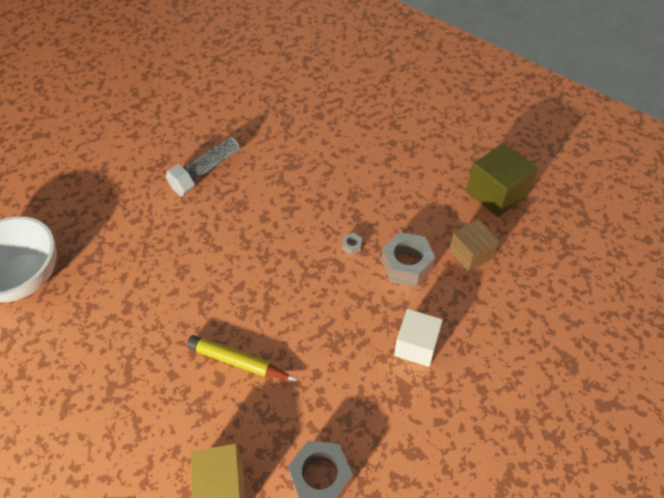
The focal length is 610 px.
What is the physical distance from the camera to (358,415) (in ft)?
1.487

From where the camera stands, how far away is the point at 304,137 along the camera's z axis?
619mm

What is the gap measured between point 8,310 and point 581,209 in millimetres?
510

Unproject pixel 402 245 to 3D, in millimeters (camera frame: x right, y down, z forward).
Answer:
(60, -3, 522)

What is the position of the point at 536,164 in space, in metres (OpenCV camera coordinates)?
(0.197, -0.081, 0.589)

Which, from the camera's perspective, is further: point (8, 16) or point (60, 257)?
point (8, 16)

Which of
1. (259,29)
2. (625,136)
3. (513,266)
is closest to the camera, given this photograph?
(513,266)

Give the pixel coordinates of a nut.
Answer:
(315, 454)

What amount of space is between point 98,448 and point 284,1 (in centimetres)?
55.9

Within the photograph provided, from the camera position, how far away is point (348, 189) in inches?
22.76

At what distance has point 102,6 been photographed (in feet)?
2.488

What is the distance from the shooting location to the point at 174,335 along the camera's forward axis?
0.495m

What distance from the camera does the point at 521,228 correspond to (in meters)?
0.546

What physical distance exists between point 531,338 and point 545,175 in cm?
17.6

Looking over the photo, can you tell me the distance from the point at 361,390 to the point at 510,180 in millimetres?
222

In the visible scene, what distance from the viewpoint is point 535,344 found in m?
0.482

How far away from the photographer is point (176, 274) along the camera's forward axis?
529 millimetres

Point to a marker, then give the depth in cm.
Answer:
(236, 358), 47.0 cm

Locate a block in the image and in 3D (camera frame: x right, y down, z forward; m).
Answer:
(217, 473), at (-0.076, 0.149, 0.403)

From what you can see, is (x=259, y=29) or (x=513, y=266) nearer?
(x=513, y=266)
